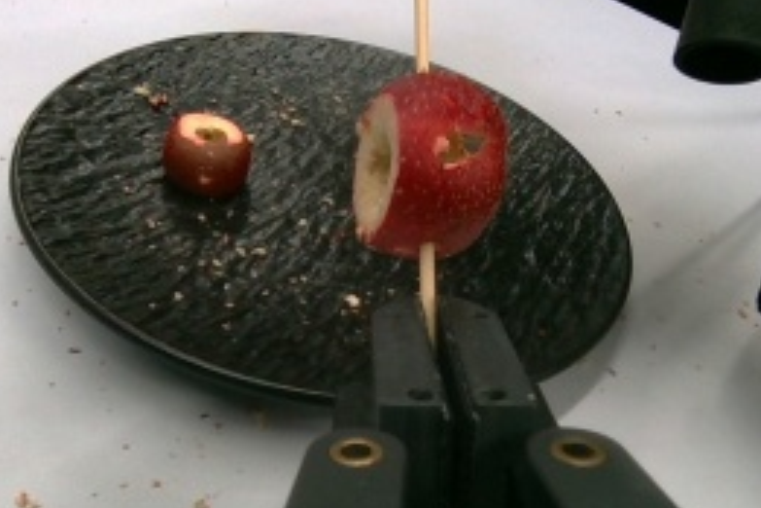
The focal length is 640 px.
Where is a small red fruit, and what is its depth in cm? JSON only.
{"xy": [430, 129], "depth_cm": 8.4}
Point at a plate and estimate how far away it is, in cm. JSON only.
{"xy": [237, 281], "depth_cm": 18.7}
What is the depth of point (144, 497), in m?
0.15
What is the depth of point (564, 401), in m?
0.20
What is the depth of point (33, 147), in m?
0.20
